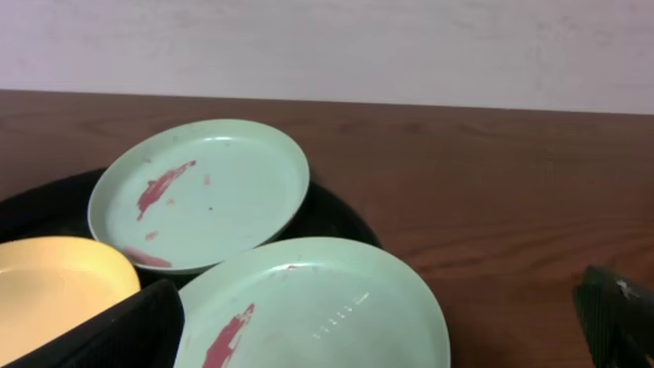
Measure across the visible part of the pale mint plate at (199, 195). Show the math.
True size ≈ 17.9 cm
Opposite edges: (95, 238), (299, 150)
Size in the image = √((299 - 95)² + (238 - 150)²) = 222 px
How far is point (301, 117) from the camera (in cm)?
53.8
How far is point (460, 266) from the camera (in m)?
0.32
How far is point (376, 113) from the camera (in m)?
0.56
